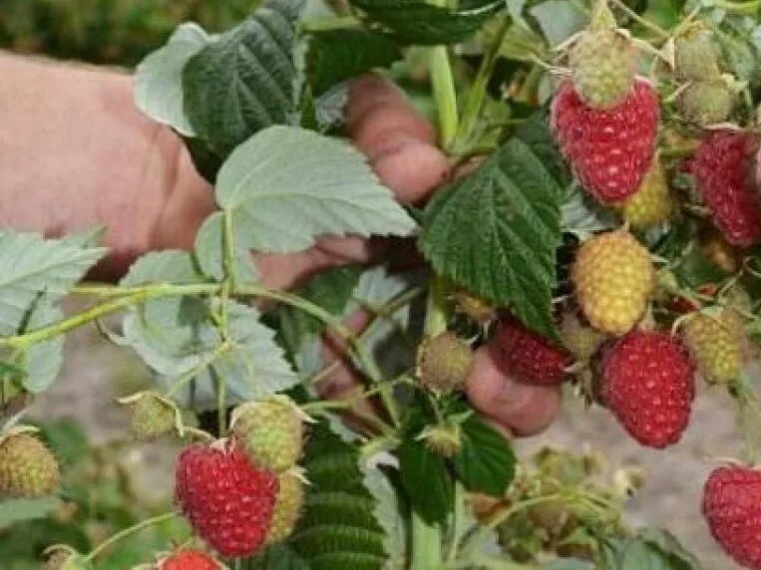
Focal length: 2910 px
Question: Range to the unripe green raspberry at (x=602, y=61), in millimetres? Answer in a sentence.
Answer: The image puts the unripe green raspberry at (x=602, y=61) at a depth of 565 millimetres.

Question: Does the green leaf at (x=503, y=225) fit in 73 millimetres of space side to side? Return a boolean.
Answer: True

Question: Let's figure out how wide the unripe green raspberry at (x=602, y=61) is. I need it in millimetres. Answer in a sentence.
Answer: From the image, the width of the unripe green raspberry at (x=602, y=61) is estimated at 13 millimetres.

